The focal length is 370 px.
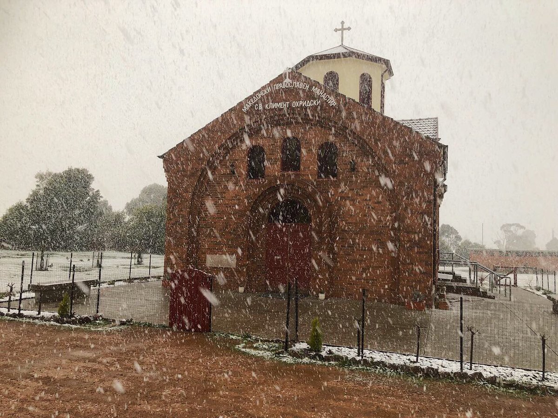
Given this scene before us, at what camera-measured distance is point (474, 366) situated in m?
6.98

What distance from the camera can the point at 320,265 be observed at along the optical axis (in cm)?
1510

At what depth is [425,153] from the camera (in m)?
13.8

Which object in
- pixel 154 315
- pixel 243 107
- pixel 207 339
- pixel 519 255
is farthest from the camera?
pixel 519 255

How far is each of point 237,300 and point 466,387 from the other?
9069 millimetres

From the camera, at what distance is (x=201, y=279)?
30.9ft

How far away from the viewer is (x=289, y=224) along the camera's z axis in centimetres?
1611

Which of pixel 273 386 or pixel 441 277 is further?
pixel 441 277

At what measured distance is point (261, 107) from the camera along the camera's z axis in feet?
53.7

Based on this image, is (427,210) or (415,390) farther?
(427,210)

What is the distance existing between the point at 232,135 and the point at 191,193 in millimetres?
3216

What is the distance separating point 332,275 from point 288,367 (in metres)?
8.26

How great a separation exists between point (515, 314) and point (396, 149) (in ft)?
23.2

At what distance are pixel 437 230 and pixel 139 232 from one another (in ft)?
108

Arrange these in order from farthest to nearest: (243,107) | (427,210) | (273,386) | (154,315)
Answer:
(243,107) → (427,210) → (154,315) → (273,386)

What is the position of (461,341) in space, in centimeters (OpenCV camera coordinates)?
(336, 244, 684)

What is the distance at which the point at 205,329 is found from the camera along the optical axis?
916 cm

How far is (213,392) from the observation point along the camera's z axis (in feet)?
18.8

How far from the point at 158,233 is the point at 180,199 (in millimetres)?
27914

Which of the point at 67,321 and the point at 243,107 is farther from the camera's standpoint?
the point at 243,107

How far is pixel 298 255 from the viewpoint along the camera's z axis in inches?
622

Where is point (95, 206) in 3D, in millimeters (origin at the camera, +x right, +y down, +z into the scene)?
(-23767, -331, 48031)

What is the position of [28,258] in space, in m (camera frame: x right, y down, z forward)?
(-21.70, 4.33, 32.12)
